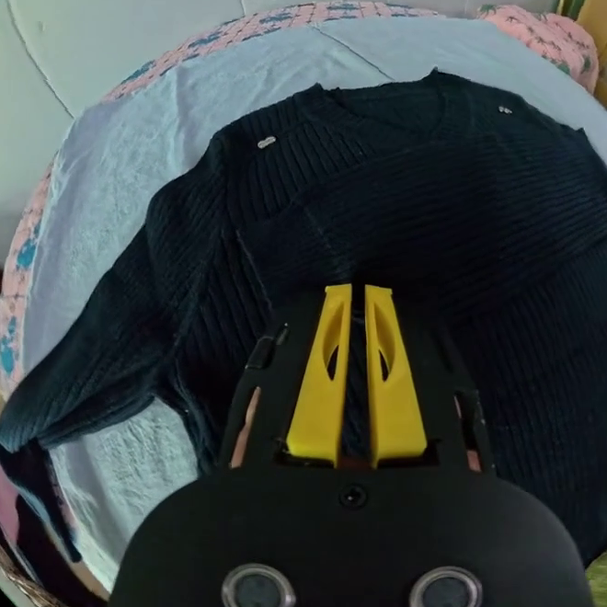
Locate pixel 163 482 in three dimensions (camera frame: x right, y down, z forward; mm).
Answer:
(-122, 145, 172)

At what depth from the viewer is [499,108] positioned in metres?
0.219

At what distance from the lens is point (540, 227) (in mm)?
161

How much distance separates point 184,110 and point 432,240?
37.7 centimetres

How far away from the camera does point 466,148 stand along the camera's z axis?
192 mm

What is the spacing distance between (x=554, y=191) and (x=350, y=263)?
23.7cm

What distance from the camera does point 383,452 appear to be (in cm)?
5.9

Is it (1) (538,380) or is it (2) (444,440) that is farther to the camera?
(1) (538,380)

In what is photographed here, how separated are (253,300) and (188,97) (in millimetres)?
364

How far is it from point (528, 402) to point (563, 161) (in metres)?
0.290

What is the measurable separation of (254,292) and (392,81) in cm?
33.6

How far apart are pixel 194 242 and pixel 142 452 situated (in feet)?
0.597

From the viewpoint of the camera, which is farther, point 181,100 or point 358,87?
point 181,100

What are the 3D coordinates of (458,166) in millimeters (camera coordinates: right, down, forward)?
(136, -126, 187)

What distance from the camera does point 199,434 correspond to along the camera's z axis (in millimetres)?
168

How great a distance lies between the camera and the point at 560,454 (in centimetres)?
12.0

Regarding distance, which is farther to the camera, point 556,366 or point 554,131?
point 554,131

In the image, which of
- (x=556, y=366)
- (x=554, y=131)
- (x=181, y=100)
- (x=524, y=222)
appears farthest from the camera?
(x=181, y=100)

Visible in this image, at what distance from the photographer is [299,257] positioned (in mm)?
182

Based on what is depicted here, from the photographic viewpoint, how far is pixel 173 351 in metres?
0.180

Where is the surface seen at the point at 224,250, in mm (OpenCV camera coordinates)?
(-61, -40, 195)

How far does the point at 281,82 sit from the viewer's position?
284 mm

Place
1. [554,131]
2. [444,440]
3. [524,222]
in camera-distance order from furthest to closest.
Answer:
[554,131] > [524,222] > [444,440]
